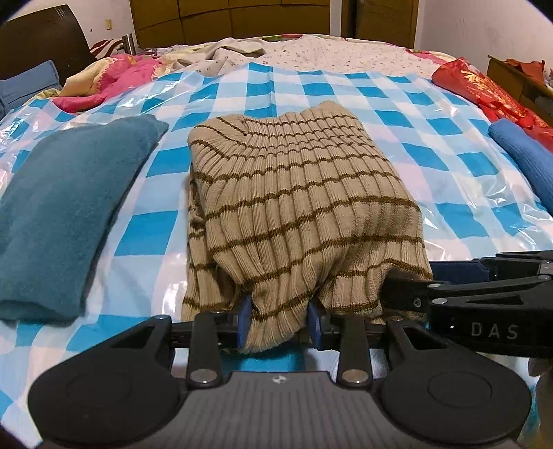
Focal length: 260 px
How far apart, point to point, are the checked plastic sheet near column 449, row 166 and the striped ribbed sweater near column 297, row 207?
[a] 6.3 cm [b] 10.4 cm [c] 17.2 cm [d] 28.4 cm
d
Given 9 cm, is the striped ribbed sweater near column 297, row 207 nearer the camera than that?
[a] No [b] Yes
a
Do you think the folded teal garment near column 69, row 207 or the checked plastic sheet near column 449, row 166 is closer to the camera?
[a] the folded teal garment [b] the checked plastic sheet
a
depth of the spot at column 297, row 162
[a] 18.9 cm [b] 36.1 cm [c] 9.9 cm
a
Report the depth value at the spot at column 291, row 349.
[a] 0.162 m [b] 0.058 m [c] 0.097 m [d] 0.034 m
a
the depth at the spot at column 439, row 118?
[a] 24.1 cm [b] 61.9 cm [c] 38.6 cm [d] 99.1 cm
c
